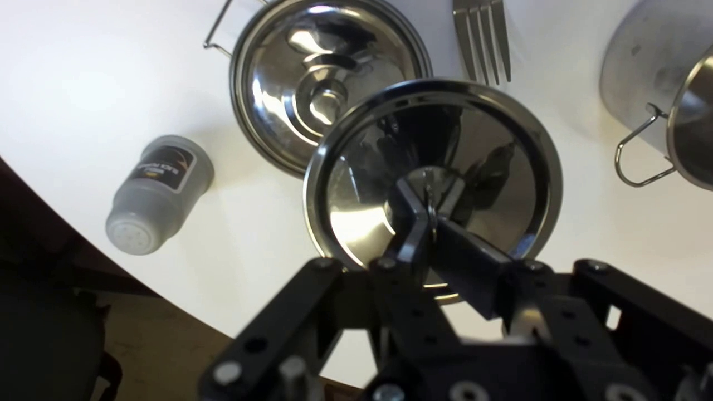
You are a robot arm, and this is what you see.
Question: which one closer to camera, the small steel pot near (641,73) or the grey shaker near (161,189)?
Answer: the small steel pot

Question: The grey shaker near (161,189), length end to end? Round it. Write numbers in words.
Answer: eight centimetres

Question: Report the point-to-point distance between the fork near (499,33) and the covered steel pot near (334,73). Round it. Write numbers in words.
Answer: nine centimetres

